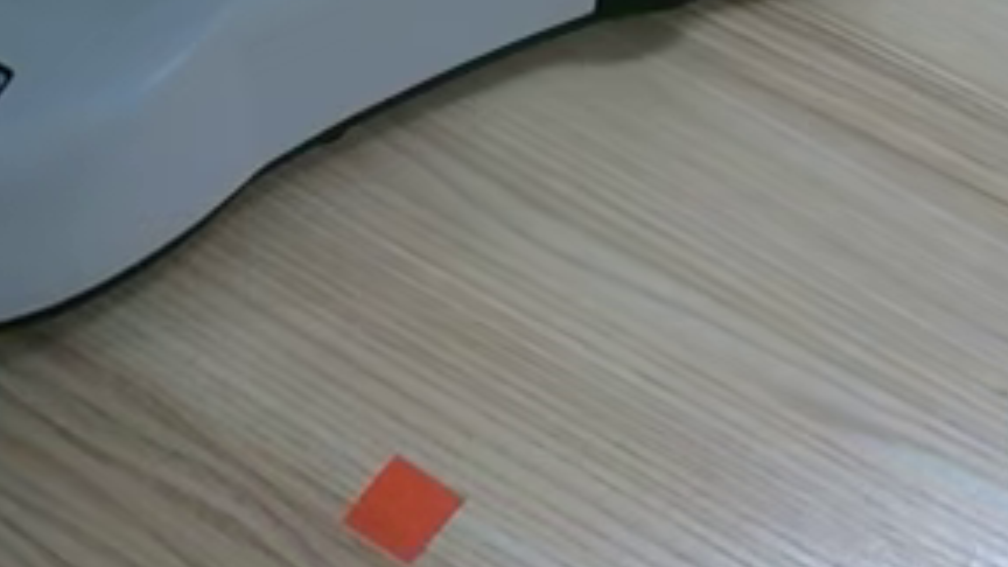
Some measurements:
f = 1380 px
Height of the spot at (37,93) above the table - 58 mm
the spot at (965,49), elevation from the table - 0 mm
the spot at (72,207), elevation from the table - 39 mm
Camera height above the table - 281 mm
